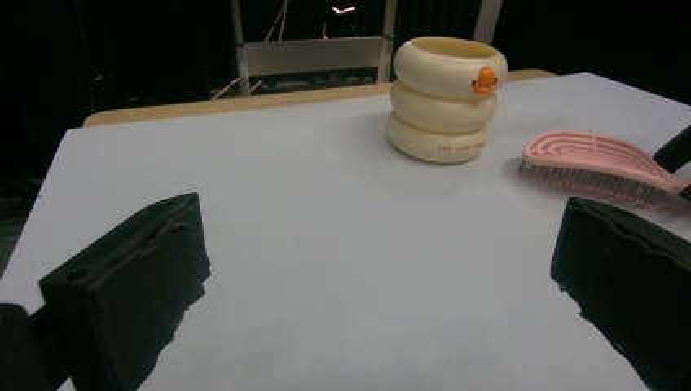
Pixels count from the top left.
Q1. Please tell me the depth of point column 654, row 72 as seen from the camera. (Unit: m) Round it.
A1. It's 0.93 metres away.

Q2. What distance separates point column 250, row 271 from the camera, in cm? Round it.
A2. About 23 centimetres from the camera.

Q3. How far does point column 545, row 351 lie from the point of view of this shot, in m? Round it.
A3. I'd estimate 0.19 metres.

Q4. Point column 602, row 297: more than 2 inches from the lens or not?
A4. yes

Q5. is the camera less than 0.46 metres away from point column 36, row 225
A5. yes

